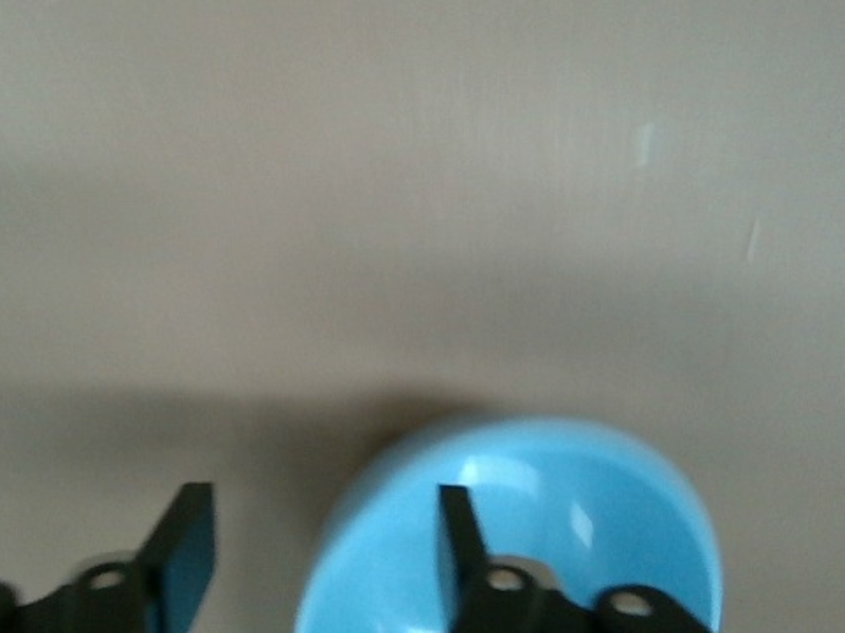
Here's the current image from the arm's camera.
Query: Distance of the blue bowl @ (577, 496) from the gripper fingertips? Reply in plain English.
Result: The fingertips are 105 mm from the blue bowl @ (577, 496).
